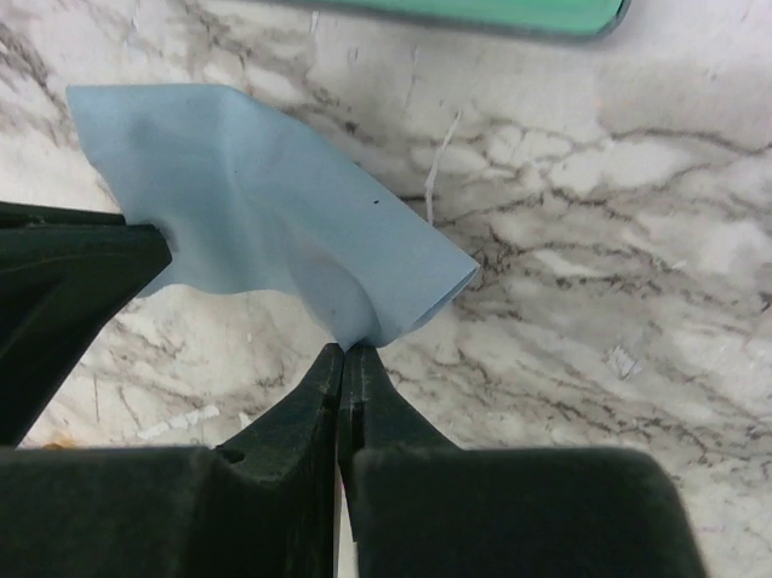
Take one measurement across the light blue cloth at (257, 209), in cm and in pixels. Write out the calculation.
Real span ≈ 11.1 cm
Edge pixels: (93, 165), (476, 269)
Span in the image = √((476 − 93)² + (269 − 165)²) = 397 px
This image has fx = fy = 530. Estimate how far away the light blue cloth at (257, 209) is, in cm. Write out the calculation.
Depth = focal length × real span / span in the image = 530 × 11.1 / 397 = 14.8 cm
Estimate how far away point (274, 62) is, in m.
0.179
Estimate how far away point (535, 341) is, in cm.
17.6
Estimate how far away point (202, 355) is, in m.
0.237
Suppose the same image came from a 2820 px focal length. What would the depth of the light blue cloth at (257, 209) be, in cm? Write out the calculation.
Depth = focal length × real span / span in the image = 2820 × 11.1 / 397 = 78.8 cm
